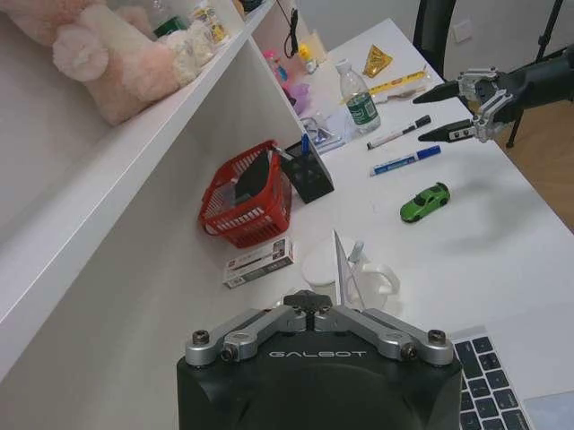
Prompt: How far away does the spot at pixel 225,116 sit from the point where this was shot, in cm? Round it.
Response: 83

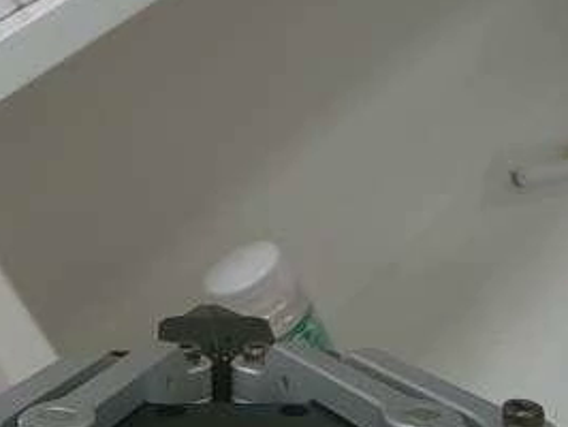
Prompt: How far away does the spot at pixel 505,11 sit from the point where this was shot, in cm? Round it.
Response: 78

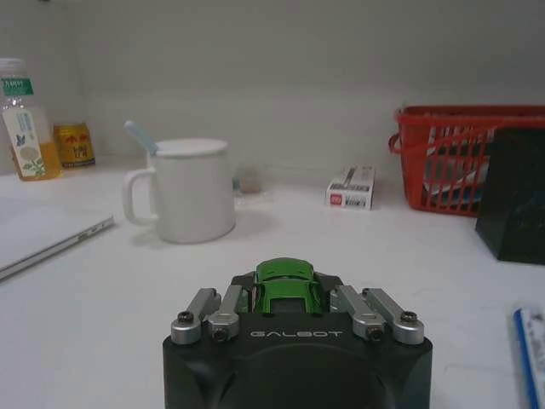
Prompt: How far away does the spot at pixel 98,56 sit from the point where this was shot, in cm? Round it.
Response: 74

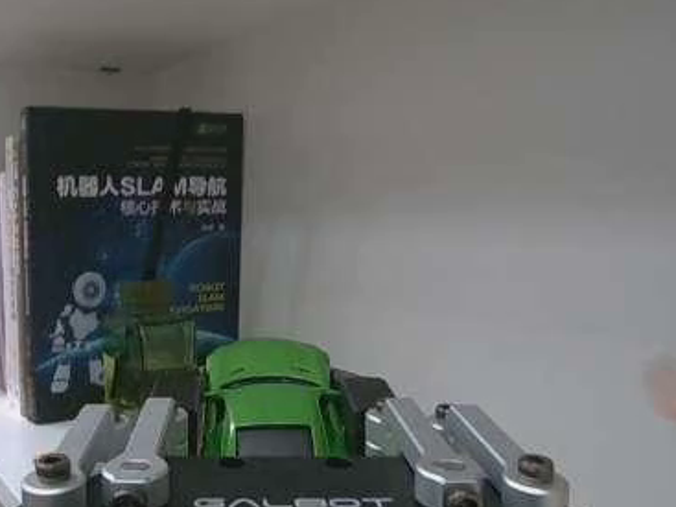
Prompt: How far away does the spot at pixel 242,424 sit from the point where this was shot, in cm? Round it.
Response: 18

